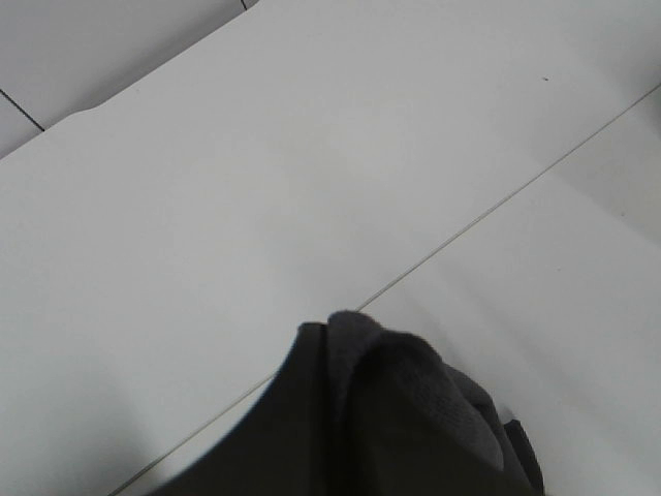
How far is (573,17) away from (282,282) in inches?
19.30

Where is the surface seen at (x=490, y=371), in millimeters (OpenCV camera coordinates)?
(142, 129, 453)

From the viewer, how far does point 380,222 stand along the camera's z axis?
1.858 feet

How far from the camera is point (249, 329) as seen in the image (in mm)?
543

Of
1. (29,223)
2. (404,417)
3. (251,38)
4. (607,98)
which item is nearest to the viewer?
(404,417)

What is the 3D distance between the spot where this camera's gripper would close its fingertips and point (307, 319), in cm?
41.5

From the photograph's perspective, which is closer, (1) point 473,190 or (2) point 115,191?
(1) point 473,190

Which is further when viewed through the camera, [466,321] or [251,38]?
[251,38]

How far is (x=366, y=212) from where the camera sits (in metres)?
0.58

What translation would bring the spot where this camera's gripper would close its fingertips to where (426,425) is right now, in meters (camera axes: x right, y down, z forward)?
(0.015, -0.002, -0.045)

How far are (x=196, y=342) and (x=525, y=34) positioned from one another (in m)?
0.55

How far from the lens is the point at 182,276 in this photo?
605 mm

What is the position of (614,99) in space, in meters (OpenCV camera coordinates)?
(0.313, -0.138, 0.565)

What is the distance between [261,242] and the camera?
23.57 inches

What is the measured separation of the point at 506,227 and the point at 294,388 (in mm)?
472

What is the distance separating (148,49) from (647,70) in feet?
2.41

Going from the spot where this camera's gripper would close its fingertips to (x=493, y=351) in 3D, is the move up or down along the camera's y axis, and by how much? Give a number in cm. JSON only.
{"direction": "down", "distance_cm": 8.2}

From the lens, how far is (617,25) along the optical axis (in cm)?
61.8

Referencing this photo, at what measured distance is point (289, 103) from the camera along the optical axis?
71.2 centimetres

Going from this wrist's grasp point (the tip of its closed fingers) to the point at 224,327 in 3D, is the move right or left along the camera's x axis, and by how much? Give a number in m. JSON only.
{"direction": "left", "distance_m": 0.113}

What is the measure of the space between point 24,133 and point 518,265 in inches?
31.34

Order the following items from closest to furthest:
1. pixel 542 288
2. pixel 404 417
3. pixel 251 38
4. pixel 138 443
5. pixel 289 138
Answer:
pixel 404 417, pixel 542 288, pixel 138 443, pixel 289 138, pixel 251 38

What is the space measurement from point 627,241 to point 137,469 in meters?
0.51

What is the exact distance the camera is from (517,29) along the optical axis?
0.66 metres

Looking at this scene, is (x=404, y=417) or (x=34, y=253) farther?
(x=34, y=253)

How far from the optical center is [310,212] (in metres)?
0.60

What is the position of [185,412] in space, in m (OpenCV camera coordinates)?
(-0.143, 0.188, 0.514)
